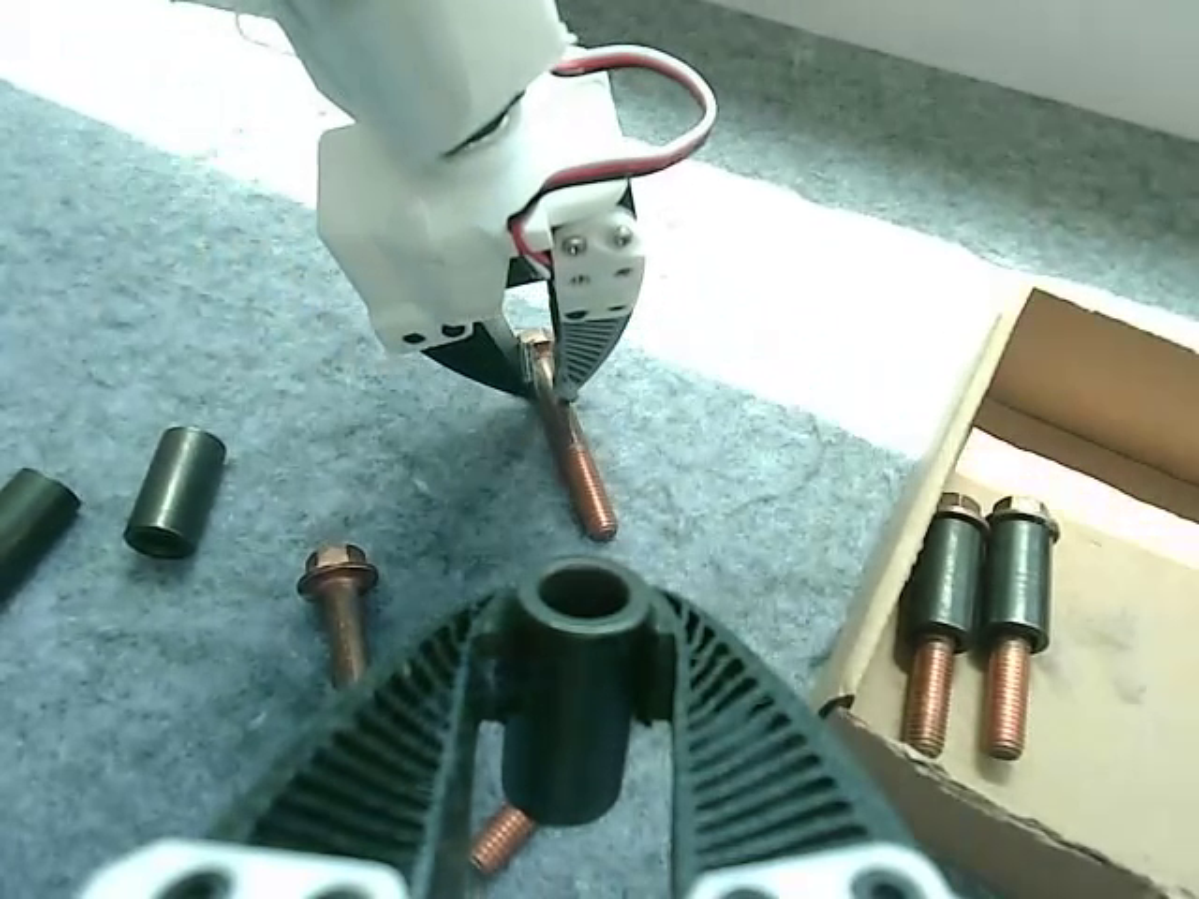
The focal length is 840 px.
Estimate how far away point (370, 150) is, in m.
0.176
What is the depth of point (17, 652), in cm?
21.6
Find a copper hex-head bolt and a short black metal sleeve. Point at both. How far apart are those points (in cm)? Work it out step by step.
Copper hex-head bolt: at (1018, 585), depth ≈ 22.7 cm
Short black metal sleeve: at (173, 506), depth ≈ 22.8 cm
Difference in the image plane ≈ 22.8 cm
Depth difference = 22.8 - 22.7 = 0.1 cm
Distance = √(difference in the image plane² + depth difference²) = √(22.8² + 0.1²) = 22.8 cm
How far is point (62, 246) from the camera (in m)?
0.303
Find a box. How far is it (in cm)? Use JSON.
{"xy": [1076, 416], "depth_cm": 27.5}
